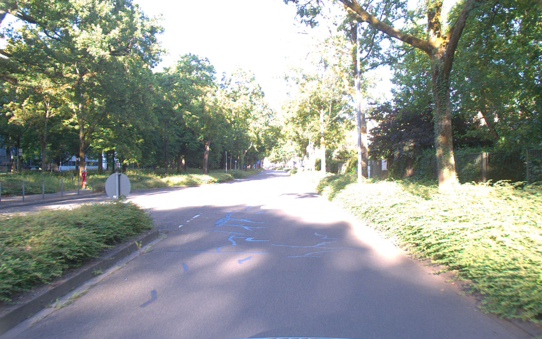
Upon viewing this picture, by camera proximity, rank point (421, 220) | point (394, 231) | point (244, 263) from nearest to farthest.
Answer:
1. point (244, 263)
2. point (421, 220)
3. point (394, 231)

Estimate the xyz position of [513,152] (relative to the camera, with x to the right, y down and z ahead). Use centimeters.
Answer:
(944, -61, 1791)

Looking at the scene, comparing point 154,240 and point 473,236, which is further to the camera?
point 154,240

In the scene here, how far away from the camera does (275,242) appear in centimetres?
910

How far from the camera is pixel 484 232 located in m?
5.92

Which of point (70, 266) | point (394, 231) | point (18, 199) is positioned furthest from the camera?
point (18, 199)

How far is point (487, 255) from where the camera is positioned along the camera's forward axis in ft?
18.8

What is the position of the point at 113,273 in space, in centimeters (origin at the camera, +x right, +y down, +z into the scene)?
(-224, 141, 663)

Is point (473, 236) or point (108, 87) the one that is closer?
point (473, 236)

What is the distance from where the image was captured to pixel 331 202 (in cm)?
1855

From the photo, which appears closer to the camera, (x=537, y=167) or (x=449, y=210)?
(x=449, y=210)

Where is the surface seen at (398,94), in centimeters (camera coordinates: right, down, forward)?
(776, -434, 2806)

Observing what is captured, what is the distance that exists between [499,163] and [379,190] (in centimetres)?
726

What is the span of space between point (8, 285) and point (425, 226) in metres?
6.17

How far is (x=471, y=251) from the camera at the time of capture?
6041 mm

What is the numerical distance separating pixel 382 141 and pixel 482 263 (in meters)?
25.3

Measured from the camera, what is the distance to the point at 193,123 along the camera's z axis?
146 ft

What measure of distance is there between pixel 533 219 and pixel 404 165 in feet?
77.8

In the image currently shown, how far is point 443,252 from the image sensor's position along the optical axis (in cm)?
702

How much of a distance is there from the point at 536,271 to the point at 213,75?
4787 cm

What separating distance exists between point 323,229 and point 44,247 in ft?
21.9

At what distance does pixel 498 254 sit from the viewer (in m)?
5.54

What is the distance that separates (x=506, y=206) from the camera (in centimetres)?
657
